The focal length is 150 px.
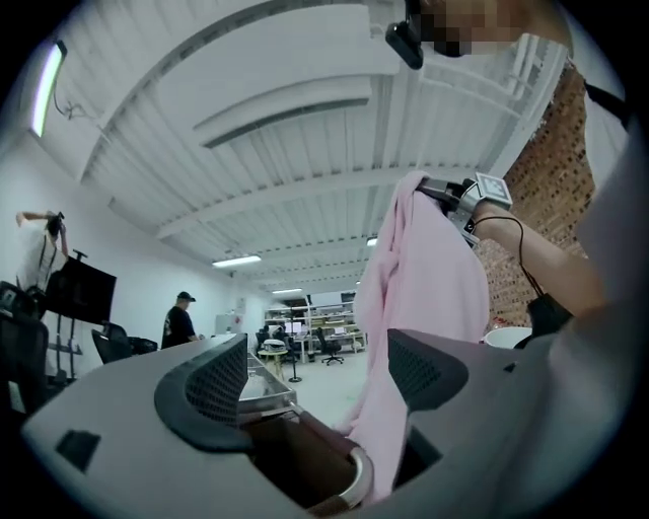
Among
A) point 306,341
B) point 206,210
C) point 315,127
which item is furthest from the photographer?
point 306,341

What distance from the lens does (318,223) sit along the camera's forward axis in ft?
8.850

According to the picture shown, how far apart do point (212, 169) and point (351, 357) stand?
538.0 cm

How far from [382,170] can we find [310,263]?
3072 millimetres

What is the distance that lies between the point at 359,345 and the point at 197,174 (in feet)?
19.678

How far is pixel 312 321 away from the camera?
4889 millimetres

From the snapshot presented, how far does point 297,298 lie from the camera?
511.9 centimetres

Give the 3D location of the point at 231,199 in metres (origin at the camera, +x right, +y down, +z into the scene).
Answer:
(-1.271, -0.827, 1.891)

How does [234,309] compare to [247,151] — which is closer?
[247,151]

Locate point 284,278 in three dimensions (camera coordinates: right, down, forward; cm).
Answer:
(-113.1, 62.3, 449.8)

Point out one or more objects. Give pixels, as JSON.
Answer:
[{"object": "garment", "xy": [421, 315]}]

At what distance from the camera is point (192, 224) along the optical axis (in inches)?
77.29

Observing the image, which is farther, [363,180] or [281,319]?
[281,319]

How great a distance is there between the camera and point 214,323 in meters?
3.302

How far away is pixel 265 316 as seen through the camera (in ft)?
16.343

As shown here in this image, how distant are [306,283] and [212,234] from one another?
330.6cm

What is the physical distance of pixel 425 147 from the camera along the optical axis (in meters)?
1.368

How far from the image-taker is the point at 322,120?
3.759 feet
